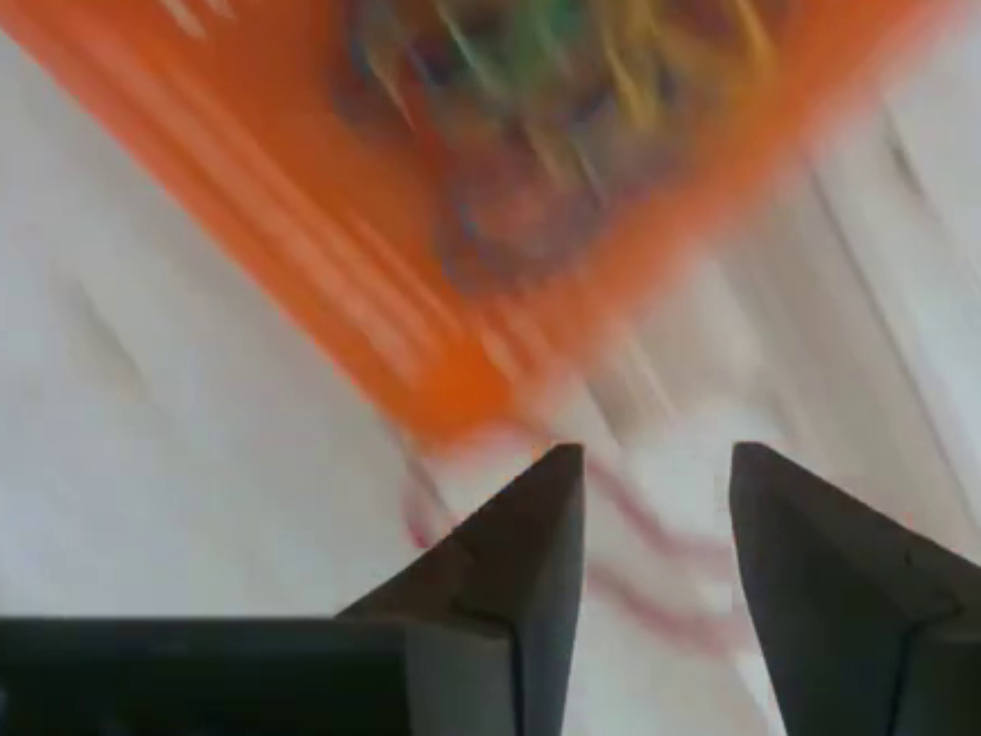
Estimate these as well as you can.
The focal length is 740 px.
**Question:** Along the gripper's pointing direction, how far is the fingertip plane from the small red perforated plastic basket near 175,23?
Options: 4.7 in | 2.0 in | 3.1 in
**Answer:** 3.1 in

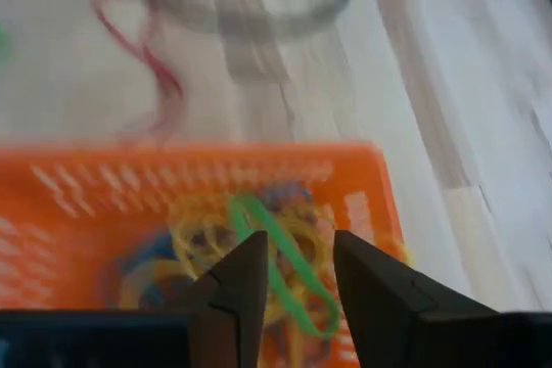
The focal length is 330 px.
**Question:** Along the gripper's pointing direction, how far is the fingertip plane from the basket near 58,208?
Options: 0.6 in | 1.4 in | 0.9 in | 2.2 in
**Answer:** 1.4 in

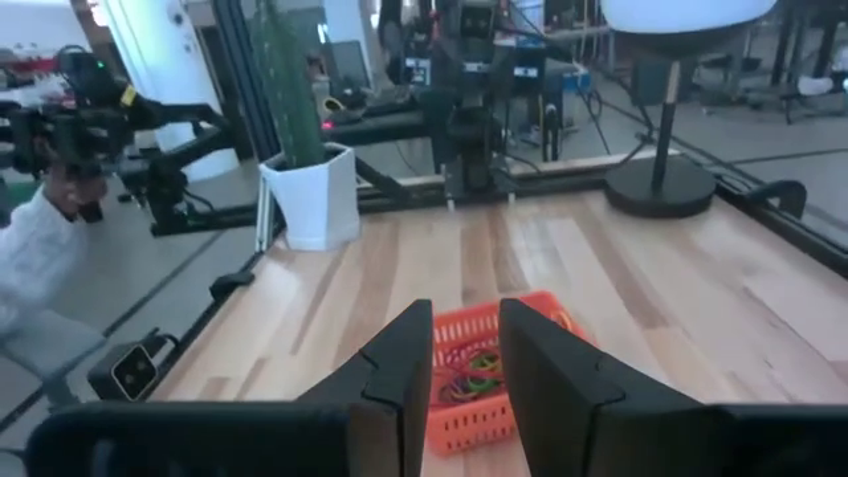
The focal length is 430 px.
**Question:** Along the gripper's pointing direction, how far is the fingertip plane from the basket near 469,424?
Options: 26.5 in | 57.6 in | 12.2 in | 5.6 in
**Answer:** 5.6 in

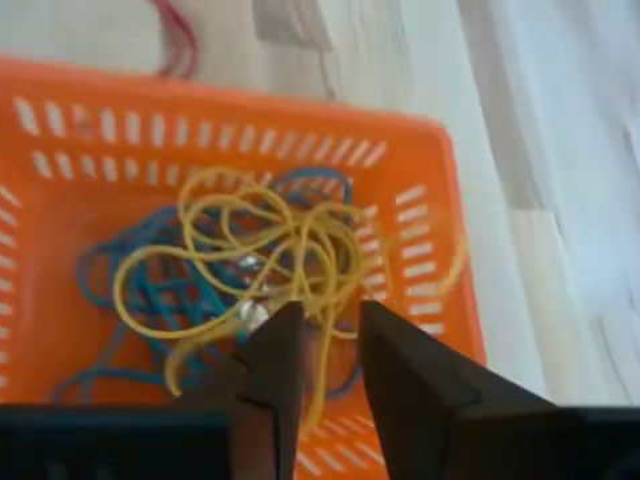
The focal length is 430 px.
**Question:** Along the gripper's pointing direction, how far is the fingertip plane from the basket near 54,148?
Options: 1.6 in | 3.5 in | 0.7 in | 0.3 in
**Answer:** 1.6 in

